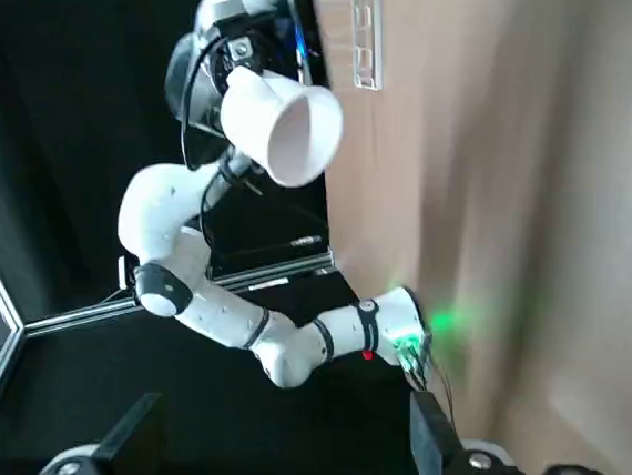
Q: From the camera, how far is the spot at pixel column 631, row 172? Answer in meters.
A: Approximately 0.469 meters.
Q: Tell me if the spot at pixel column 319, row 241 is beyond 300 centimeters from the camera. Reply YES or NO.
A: NO.
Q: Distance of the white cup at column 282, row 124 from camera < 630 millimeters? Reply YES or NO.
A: YES.
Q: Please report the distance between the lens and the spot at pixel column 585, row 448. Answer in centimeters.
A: Approximately 61.0 centimeters.
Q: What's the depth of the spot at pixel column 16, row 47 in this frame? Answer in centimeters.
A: Approximately 120.3 centimeters.
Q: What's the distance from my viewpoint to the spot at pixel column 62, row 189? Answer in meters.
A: Approximately 1.383 meters.
